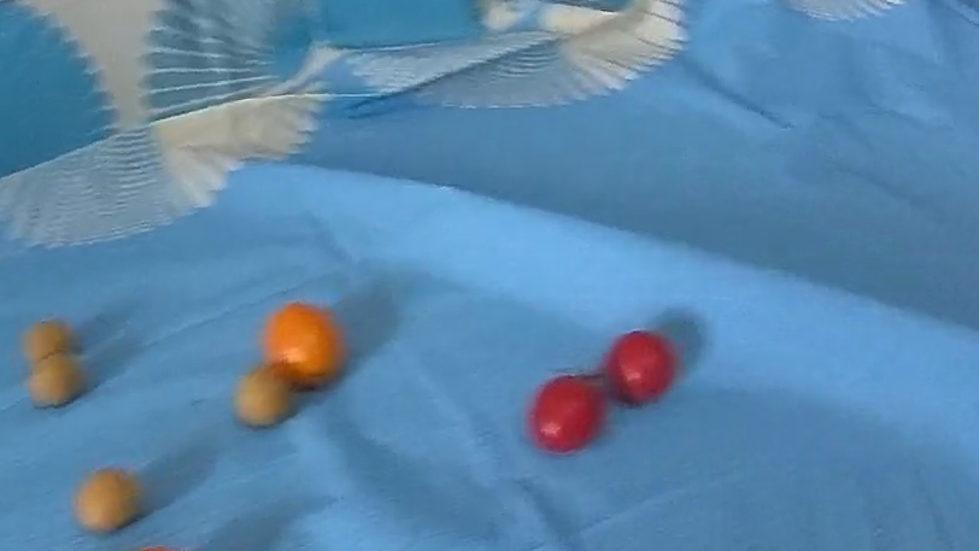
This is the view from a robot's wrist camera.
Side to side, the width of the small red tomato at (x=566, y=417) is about thirty-one millimetres.
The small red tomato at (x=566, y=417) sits three hundred sixty-four millimetres from the camera.
